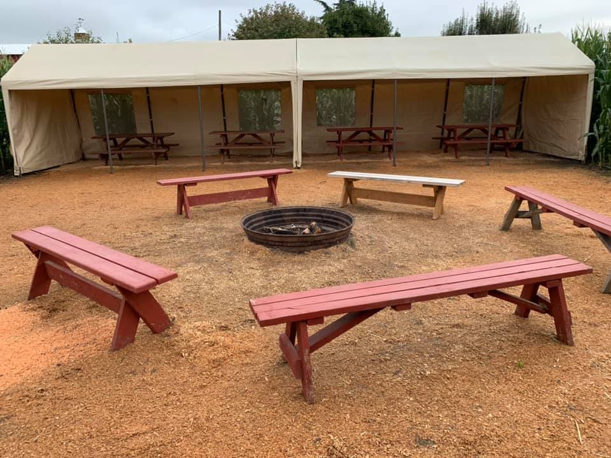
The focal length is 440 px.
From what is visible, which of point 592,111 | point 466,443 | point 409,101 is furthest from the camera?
point 409,101

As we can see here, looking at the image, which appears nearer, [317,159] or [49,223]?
[49,223]

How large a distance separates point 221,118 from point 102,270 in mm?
9853

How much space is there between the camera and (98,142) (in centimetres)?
1197

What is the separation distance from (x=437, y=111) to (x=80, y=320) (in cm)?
1112

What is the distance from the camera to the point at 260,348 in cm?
269

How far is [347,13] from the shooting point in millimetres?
29891

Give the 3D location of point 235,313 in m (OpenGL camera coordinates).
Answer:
(-0.50, -0.60, -3.15)

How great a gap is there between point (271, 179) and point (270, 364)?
398cm

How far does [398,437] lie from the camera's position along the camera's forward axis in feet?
6.39

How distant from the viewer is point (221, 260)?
13.7ft

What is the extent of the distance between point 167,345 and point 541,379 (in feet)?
6.98

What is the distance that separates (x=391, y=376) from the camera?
239 centimetres

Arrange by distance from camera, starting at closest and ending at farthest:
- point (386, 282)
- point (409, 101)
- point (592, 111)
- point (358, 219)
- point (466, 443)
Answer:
point (466, 443) < point (386, 282) < point (358, 219) < point (592, 111) < point (409, 101)

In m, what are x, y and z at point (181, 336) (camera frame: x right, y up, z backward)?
(-0.79, -0.68, -2.83)

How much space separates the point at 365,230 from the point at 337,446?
3255mm

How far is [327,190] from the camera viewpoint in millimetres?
7402

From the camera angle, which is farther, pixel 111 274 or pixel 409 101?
pixel 409 101

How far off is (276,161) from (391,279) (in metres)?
8.74

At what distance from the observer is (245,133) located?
10.9 m

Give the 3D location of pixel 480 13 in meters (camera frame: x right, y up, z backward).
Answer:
(10.32, 12.72, -26.09)

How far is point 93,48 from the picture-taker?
10195 millimetres

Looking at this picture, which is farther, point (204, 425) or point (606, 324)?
point (606, 324)
